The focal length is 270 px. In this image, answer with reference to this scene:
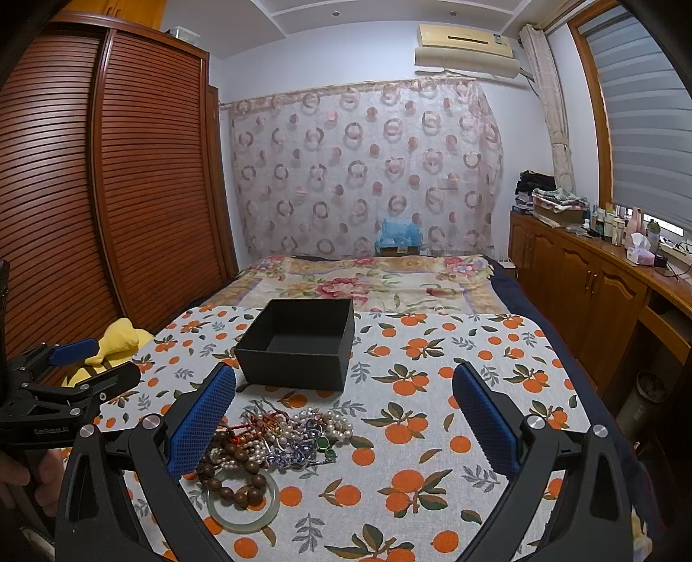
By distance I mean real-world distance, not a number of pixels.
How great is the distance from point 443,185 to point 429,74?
39.60 inches

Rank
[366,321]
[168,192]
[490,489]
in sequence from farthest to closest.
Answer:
1. [168,192]
2. [366,321]
3. [490,489]

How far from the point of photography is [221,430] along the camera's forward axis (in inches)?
9.55

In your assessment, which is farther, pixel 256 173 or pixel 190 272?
pixel 256 173

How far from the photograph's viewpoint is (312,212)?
86.03 inches

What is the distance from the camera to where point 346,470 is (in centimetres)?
20.3

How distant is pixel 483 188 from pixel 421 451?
7.118 ft

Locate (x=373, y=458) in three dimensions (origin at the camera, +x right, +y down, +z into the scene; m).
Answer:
(0.027, 0.155, 0.213)

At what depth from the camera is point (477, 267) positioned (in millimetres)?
1329

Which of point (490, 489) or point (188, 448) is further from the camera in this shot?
point (490, 489)

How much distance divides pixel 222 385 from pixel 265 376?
8.64 inches

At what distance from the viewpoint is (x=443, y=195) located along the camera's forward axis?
195.6cm

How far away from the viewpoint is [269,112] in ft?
6.094

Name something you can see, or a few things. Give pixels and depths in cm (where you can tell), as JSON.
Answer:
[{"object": "cluttered wooden counter", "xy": [606, 268]}, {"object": "bangle", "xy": [248, 528]}, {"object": "wooden wardrobe", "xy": [108, 194]}, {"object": "box", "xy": [299, 346], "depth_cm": 38.2}]

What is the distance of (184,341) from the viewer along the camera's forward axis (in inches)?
16.18

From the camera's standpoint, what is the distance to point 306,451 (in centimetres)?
21.6

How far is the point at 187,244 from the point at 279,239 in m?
1.242

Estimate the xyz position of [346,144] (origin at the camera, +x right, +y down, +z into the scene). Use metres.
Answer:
(0.014, -1.189, 1.919)
